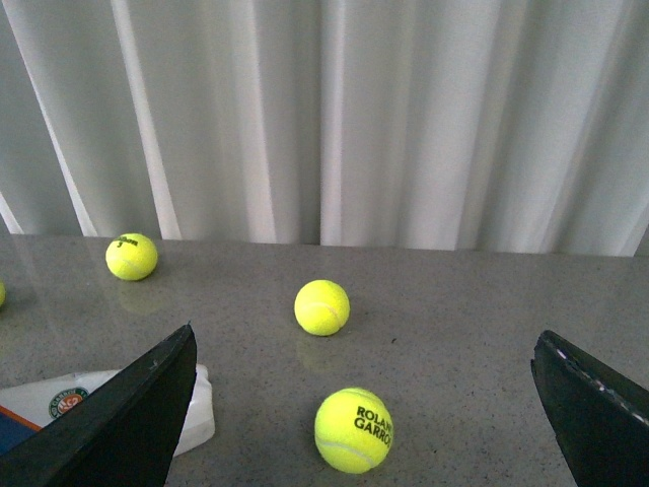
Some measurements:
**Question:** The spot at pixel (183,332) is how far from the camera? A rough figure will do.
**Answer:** Depth: 94 mm.

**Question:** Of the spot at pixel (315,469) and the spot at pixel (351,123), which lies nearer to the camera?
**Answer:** Should be the spot at pixel (315,469).

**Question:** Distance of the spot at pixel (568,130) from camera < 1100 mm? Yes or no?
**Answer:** yes

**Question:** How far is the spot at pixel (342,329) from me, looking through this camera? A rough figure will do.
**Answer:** I'd estimate 516 mm.

